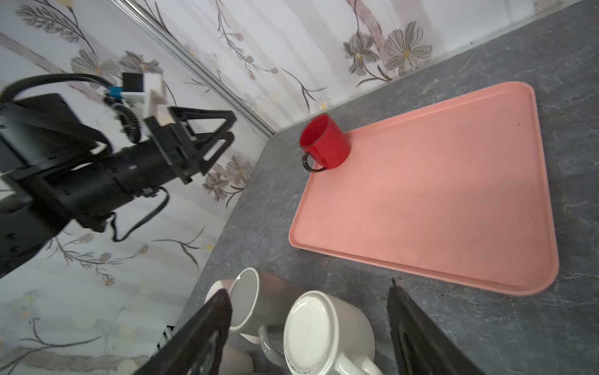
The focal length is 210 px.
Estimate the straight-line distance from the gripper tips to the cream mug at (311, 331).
Distance is 18.0 cm.
